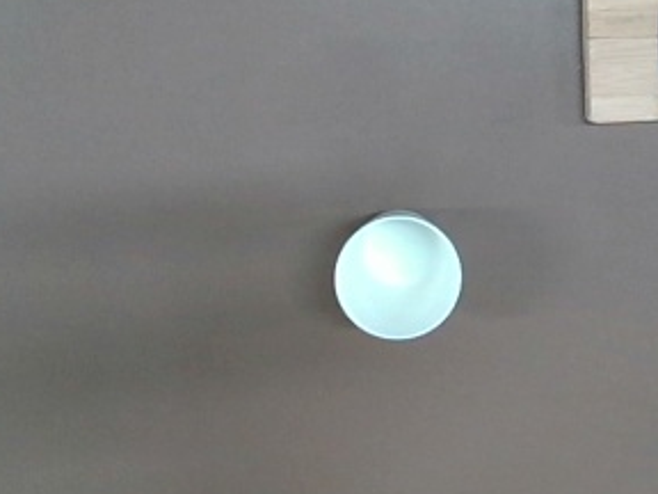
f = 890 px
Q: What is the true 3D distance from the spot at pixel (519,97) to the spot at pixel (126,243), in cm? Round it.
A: 29
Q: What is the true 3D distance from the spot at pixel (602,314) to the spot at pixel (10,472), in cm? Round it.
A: 44
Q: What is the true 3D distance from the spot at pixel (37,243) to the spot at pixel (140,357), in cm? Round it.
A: 11
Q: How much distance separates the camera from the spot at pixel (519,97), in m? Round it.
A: 0.58
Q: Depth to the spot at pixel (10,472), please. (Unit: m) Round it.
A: 0.67
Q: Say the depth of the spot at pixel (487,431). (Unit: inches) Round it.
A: 25
